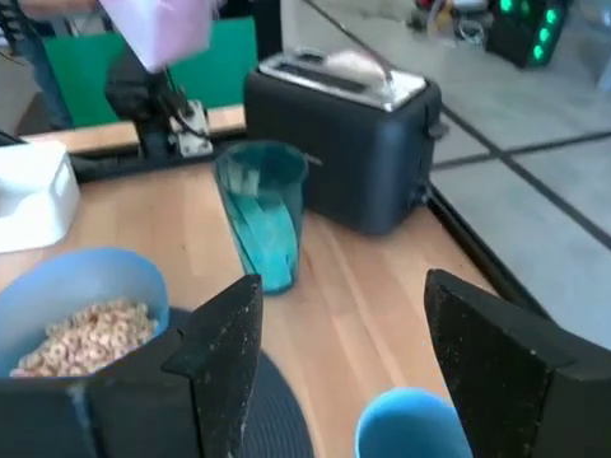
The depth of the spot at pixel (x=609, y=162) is 2125 mm.
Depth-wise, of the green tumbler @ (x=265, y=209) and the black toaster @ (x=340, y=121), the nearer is the green tumbler.
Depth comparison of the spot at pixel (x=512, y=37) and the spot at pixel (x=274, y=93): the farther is the spot at pixel (x=512, y=37).
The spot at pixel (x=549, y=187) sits 1983 mm from the camera.
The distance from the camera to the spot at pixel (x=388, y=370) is 405 mm.
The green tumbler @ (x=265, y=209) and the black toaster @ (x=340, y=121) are 147 mm apart.
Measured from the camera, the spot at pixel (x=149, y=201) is 609 mm away.
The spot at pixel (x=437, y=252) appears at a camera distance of 521 mm.
